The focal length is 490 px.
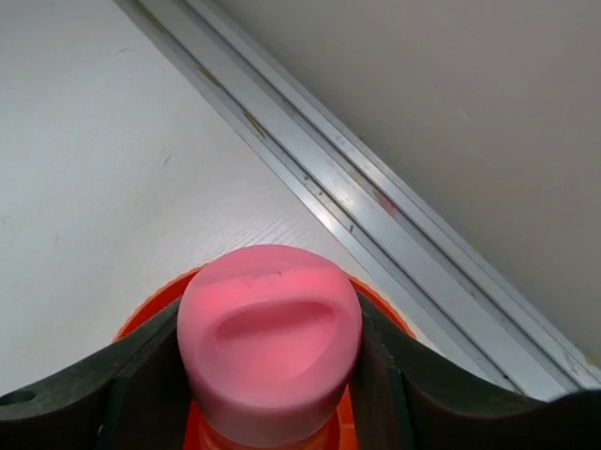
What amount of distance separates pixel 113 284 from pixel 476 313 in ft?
0.787

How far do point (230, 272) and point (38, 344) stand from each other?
24.0 centimetres

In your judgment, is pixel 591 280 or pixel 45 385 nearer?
pixel 45 385

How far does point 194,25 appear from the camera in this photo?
1.337 feet

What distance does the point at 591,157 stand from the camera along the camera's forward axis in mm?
254

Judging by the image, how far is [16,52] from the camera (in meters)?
0.376

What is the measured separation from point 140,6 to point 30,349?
0.952ft

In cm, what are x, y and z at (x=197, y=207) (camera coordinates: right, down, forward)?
(-7.0, -1.2, 33.1)

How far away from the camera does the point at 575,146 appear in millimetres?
257

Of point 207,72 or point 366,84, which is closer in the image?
point 366,84

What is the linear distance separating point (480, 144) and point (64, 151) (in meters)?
0.282

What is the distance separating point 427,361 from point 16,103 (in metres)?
0.376

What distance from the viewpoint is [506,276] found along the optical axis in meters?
0.347

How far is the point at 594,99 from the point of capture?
0.777 feet

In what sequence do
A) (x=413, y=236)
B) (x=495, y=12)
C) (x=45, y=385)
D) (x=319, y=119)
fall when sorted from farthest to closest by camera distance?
(x=319, y=119) → (x=413, y=236) → (x=495, y=12) → (x=45, y=385)

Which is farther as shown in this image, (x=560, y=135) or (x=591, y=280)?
(x=591, y=280)

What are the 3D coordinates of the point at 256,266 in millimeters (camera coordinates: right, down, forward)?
(-11, 10, 122)

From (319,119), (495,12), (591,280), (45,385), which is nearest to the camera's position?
(45,385)

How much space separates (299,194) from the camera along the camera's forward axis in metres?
0.348

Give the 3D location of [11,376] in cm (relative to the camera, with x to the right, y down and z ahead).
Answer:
(-17.8, 9.3, 29.2)

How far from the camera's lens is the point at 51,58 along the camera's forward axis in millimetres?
374

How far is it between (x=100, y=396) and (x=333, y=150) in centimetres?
31.3

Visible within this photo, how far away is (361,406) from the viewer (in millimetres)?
116
